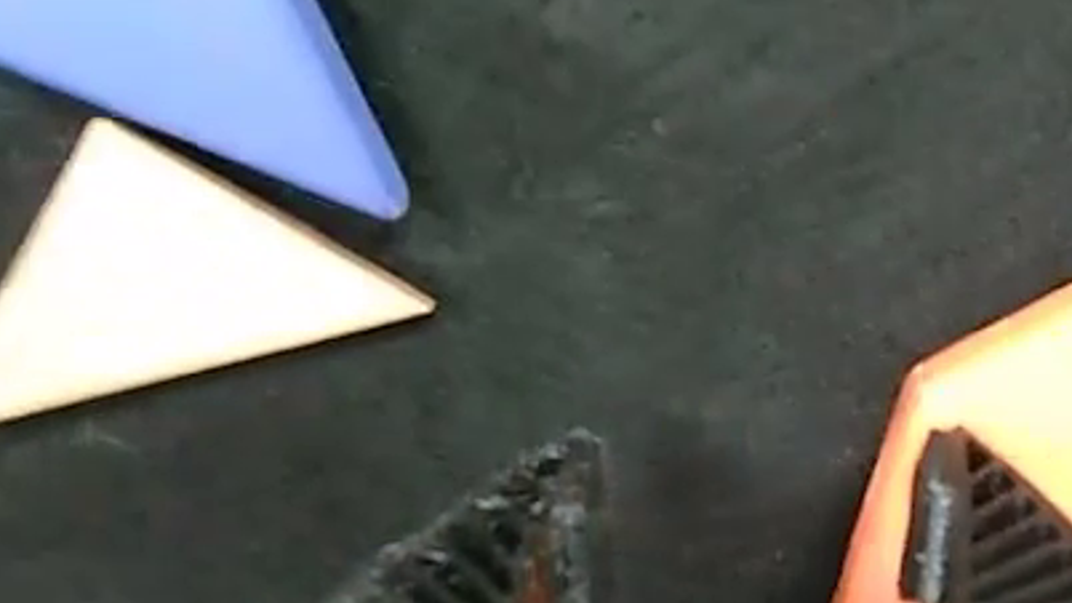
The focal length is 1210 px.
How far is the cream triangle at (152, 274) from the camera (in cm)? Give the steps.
Actual size: about 2.6 cm
Opposite edges: (114, 122), (179, 378)
Size in pixels = sqrt((179 - 114)^2 + (378 - 122)^2) = 264 px
Depth = focal length * actual size / size in pixels = 1210 * 2.6 / 264 = 11.9 cm
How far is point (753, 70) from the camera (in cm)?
12.1
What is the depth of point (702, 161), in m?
0.124
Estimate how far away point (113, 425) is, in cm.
12.8
